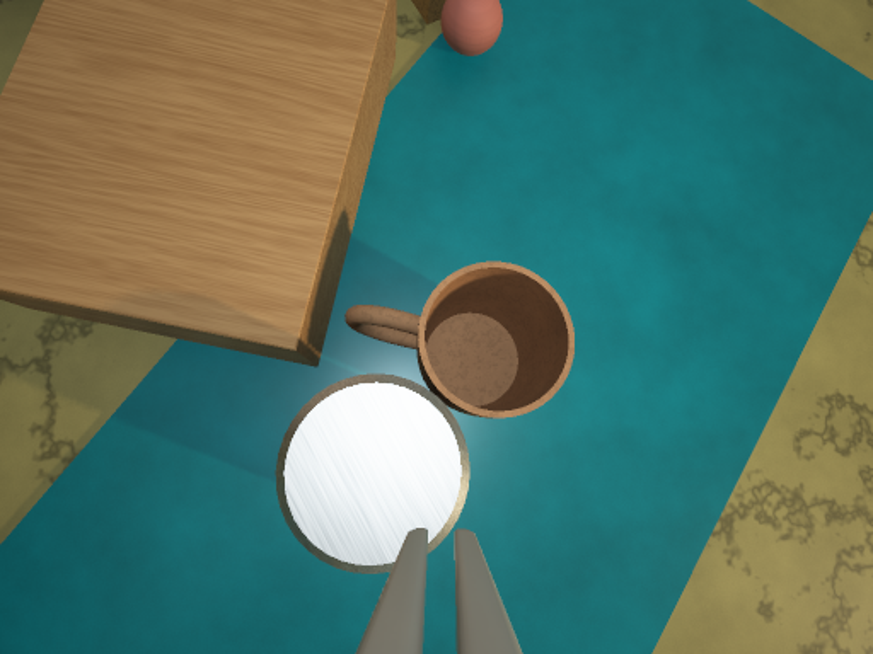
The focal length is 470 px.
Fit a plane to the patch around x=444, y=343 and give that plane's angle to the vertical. approx. 90 deg
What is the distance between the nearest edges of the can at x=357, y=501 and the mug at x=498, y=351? approx. 0.2 inches
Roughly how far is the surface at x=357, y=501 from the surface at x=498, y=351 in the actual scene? approx. 6.0 inches
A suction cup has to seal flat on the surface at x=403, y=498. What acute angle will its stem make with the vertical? approx. 0 deg
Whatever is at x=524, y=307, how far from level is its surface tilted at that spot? approx. 87 deg
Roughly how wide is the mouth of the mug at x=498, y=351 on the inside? approx. 2.7 inches
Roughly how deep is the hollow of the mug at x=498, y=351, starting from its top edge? approx. 3.0 inches
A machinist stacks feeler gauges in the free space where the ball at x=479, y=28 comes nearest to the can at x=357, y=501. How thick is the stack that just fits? approx. 9.4 inches
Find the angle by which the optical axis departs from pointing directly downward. approx. 13 deg
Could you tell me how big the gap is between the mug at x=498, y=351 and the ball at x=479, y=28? approx. 7.0 inches
